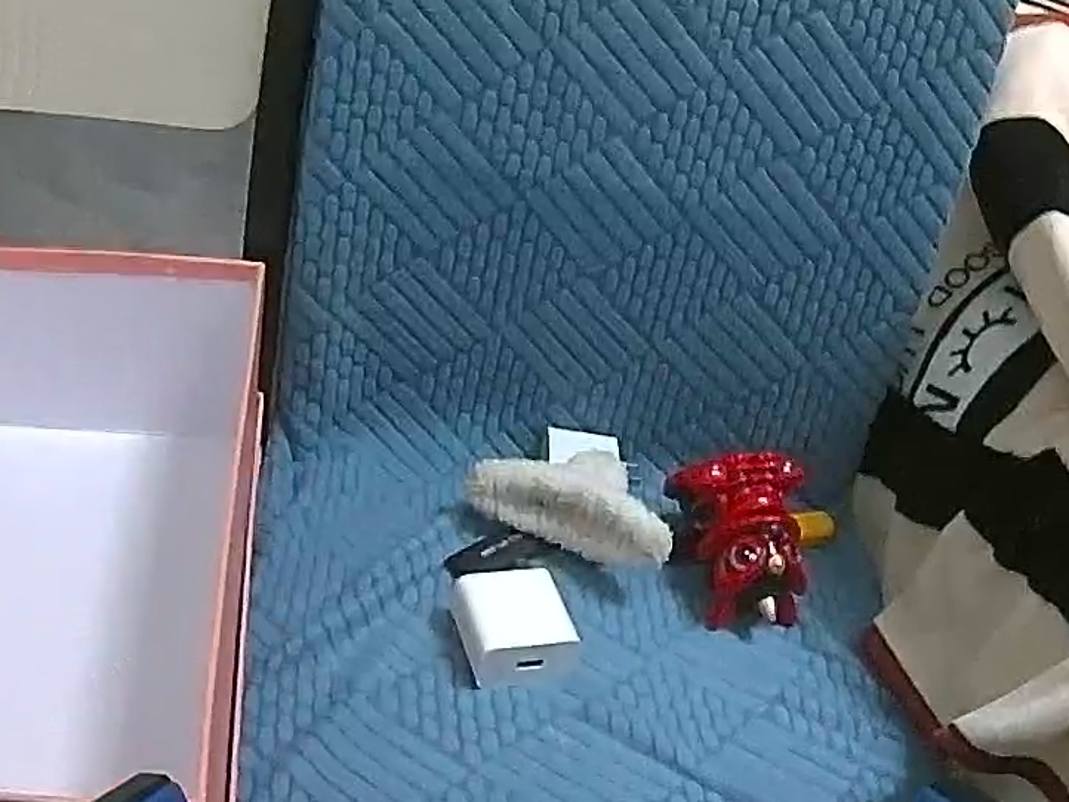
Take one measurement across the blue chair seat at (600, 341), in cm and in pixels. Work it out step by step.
True span ≈ 34.8 cm
Endpoints: (285, 305), (893, 376)
Apparent span = √((893 − 285)² + (376 − 305)²) = 612 px
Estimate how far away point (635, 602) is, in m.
0.590
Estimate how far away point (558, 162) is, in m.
0.548
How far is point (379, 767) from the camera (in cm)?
47.8
